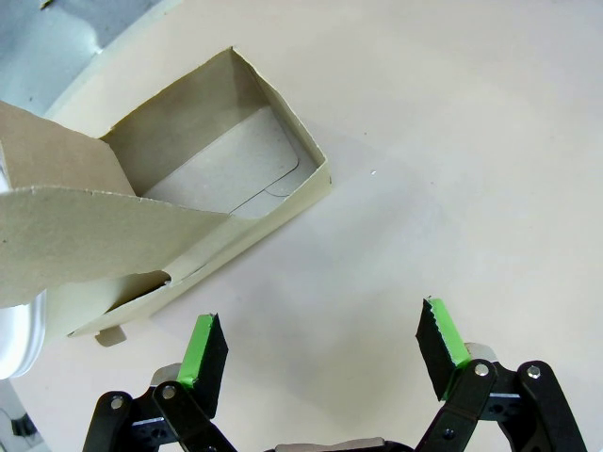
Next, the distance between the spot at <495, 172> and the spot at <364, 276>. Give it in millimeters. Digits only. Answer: 127
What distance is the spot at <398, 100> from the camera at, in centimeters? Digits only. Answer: 24.0
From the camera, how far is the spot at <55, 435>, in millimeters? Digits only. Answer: 272
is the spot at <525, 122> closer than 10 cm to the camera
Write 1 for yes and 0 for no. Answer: 0
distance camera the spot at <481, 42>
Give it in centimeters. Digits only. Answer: 23.2
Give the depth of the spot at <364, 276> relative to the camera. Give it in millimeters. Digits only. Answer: 237
